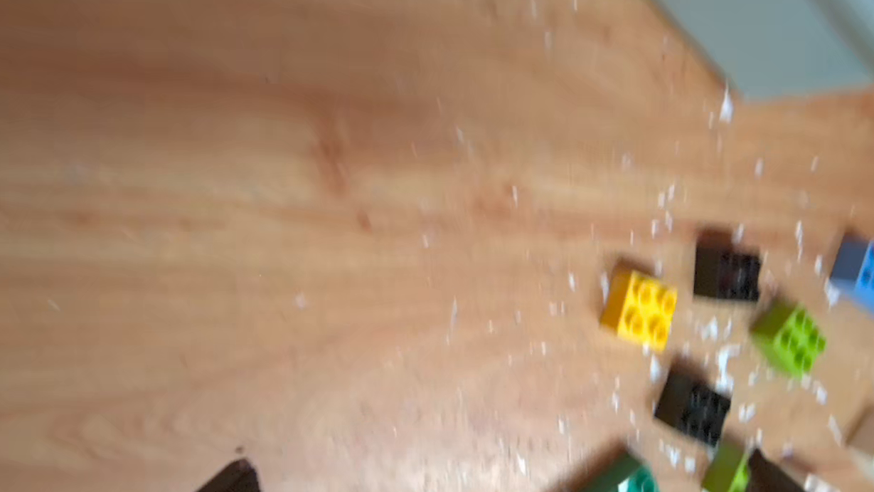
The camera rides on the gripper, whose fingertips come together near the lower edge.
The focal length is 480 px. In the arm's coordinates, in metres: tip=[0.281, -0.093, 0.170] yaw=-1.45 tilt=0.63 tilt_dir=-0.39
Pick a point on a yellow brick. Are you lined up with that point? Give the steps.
Yellow brick: at (640, 307)
Where the gripper would land if lowered vertically: (391, 342)
Offset right in the picture ≈ 0.135 m
Offset up in the picture ≈ 0.013 m
Picture right, in the arm's axes = (cos(yaw), sin(yaw)) = (cos(-1.45), sin(-1.45)) = (0.121, -0.993)
Picture up, in the arm's axes = (-sin(yaw), cos(yaw)) = (0.993, 0.121)
Move = offset right × picture right + offset up × picture up = 0.135 × (0.121, -0.993) + 0.013 × (0.993, 0.121) = (0.029, -0.132) m
New position = tip + move = (0.281, -0.093) + (0.029, -0.132) = (0.310, -0.225) m
Length of the move = √(0.029² + (-0.132)²) = 0.135 m
Lined up (within 0.02 m)? 0.135 ≥ 0.02, so no
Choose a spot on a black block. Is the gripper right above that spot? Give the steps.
Black block: at (725, 271)
Where the gripper would land if lowered vertically: (391, 342)
Offset right in the picture ≈ 0.193 m
Offset up in the picture ≈ 0.031 m
Picture right, in the arm's axes = (cos(yaw), sin(yaw)) = (cos(-1.45), sin(-1.45)) = (0.121, -0.993)
Picture up, in the arm's axes = (-sin(yaw), cos(yaw)) = (0.993, 0.121)
Move = offset right × picture right + offset up × picture up = 0.193 × (0.121, -0.993) + 0.031 × (0.993, 0.121) = (0.054, -0.188) m
New position = tip + move = (0.281, -0.093) + (0.054, -0.188) = (0.335, -0.281) m
Length of the move = √(0.054² + (-0.188)²) = 0.196 m
Lined up (within 0.02 m)? 0.196 ≥ 0.02, so no
